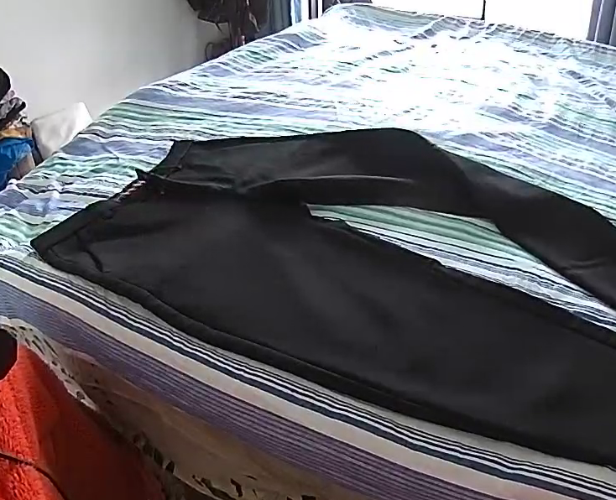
The point at column 112, row 52 is at a depth of 232 centimeters.
The point at column 270, row 354 is at a depth of 44 centimeters.
The point at column 44, row 266 is at a depth of 59 centimeters.
The point at column 310, row 17 is at a depth of 305 centimeters.
